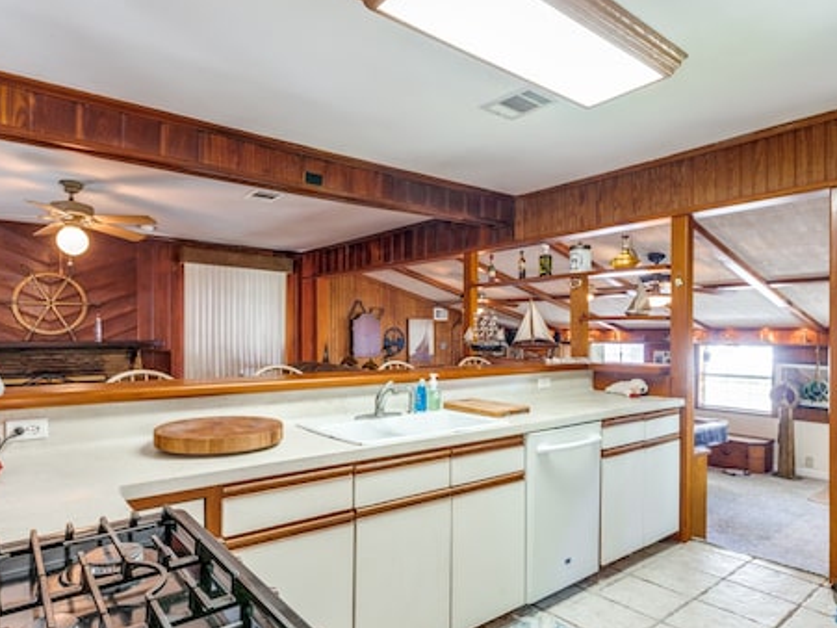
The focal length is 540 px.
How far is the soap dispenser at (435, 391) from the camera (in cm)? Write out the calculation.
Edges: (435, 372), (434, 410)
Physical span ≈ 19.1 cm
Span in the image = √((435 − 434)² + (410 − 372)²) = 38 px
Depth = focal length × physical span ÷ span in the image = 540 × 19.1 ÷ 38 = 271.4 cm
